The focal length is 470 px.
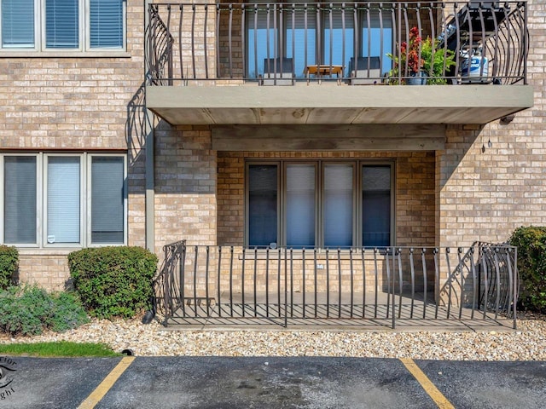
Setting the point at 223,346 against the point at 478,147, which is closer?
the point at 223,346

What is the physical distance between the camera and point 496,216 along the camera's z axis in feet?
24.5

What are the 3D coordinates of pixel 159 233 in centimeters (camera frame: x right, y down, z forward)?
(-182, 46, 761)

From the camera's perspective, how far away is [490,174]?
7.49m

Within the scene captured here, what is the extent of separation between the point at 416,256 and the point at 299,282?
2.24 meters

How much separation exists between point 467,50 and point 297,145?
9.42ft

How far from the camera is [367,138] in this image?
24.7ft

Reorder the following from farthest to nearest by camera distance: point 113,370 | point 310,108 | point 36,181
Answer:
point 36,181
point 310,108
point 113,370

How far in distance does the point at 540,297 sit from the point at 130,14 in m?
7.56

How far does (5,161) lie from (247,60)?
4.41 m

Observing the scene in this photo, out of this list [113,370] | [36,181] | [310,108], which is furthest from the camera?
[36,181]

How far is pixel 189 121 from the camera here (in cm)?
727

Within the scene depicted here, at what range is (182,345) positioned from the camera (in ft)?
18.9

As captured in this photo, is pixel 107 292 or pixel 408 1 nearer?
pixel 107 292

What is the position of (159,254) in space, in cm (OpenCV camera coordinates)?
(-182, 80, 763)

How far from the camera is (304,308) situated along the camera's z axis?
7.15 m

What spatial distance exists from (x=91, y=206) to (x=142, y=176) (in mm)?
1019

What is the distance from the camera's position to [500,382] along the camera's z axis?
15.3 ft

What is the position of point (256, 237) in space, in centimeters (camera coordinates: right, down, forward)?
(-31, 62, 887)

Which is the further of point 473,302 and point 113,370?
point 473,302

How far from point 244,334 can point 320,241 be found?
10.3ft

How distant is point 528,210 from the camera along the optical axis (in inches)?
293

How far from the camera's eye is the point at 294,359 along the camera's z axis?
526 centimetres
